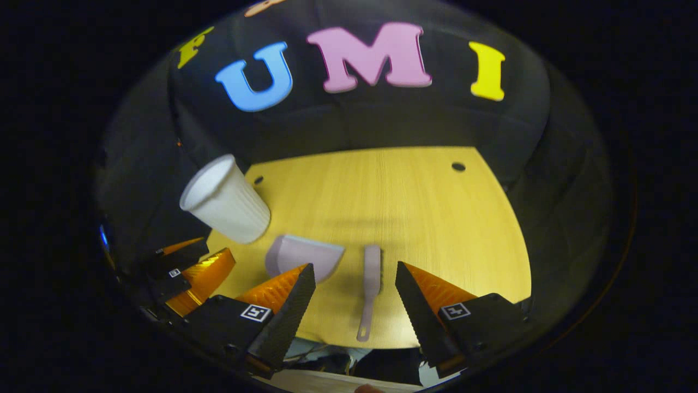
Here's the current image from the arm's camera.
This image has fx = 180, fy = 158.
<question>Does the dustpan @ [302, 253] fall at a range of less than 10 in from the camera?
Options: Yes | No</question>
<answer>No</answer>
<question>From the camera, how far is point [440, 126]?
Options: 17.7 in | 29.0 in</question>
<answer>17.7 in</answer>
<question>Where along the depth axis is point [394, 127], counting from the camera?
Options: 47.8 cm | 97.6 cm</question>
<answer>47.8 cm</answer>
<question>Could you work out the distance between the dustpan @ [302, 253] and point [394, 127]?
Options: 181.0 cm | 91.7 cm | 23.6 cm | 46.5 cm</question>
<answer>46.5 cm</answer>
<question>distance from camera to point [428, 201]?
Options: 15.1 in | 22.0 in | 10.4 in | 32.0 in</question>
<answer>15.1 in</answer>
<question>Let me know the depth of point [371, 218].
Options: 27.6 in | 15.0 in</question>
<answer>15.0 in</answer>
